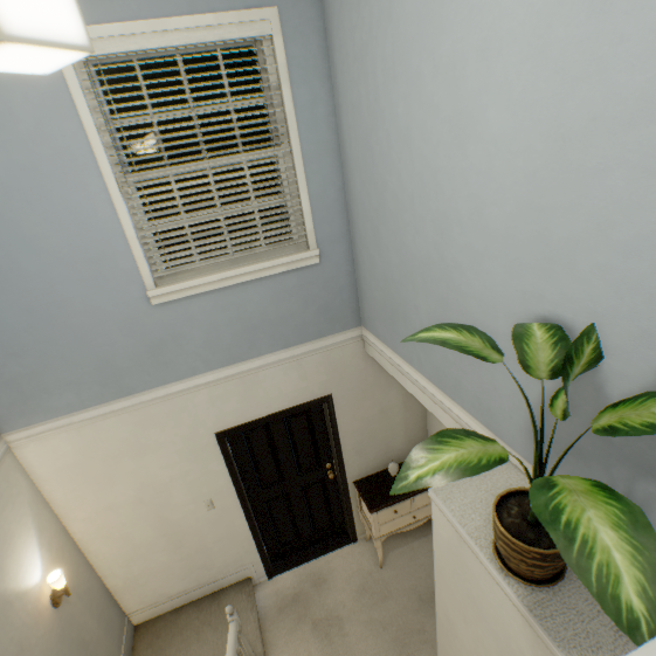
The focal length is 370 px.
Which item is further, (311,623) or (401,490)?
(311,623)

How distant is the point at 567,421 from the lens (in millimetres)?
1496

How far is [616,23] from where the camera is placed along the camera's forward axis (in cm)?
101

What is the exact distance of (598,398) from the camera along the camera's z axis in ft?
4.41

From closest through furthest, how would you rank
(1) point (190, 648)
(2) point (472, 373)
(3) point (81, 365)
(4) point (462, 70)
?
(4) point (462, 70)
(2) point (472, 373)
(3) point (81, 365)
(1) point (190, 648)

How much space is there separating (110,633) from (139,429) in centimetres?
200

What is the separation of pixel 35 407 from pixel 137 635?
2731 mm

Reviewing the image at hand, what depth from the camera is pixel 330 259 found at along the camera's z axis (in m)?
3.06

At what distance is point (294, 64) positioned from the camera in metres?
2.50

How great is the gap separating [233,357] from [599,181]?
2.58 meters

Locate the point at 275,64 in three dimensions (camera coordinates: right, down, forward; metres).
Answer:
(-0.35, -1.71, 2.49)

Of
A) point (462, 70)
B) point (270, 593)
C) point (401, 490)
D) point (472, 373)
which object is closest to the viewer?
point (401, 490)

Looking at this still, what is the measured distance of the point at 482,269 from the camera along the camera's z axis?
5.65 ft

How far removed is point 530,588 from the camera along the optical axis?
1.36 m

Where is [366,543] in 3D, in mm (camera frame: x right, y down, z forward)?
(454, 2566, 4387)

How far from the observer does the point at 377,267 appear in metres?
2.75

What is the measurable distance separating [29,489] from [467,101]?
149 inches

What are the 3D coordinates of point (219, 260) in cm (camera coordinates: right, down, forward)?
(-81, -50, 277)

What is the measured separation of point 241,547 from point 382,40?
4.40 m

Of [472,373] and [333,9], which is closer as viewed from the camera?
[472,373]

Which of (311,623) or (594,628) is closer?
(594,628)

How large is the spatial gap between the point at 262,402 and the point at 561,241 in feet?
8.58

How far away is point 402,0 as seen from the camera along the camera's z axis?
1741 mm
